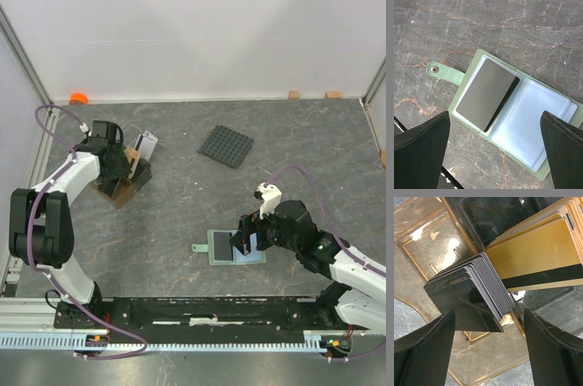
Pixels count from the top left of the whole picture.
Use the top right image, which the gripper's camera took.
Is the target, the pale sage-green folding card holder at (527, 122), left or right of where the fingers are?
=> Right.
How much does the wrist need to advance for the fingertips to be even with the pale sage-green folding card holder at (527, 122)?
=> 0.025 m.
